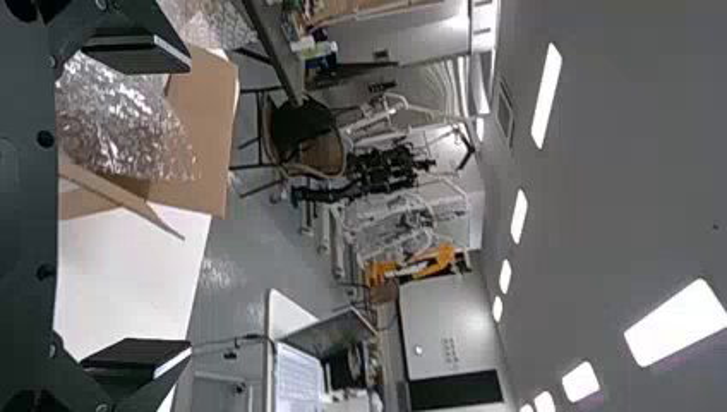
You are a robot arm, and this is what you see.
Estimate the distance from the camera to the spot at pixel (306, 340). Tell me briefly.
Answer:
Around 1.1 m.
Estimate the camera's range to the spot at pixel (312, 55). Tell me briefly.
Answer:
About 1.7 m from the camera.
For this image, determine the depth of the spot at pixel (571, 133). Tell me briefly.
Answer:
Depth: 3.6 m.
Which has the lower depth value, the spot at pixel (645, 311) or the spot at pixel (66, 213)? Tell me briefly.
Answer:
The spot at pixel (66, 213).
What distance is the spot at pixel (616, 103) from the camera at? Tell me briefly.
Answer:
Somewhere near 2.8 m.
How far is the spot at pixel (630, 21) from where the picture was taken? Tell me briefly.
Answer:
Somewhere near 2.5 m.
